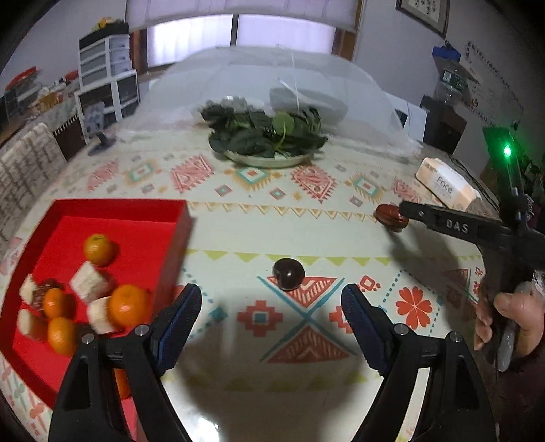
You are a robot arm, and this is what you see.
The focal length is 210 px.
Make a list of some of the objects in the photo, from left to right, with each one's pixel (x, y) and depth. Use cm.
green leafy vegetable: [254, 133], 27.9 cm
white plate: [280, 162], 30.1 cm
dark round fruit: [289, 273], 17.0 cm
transparent mesh food cover: [351, 105], 40.2 cm
dark round fruit: [388, 215], 24.0 cm

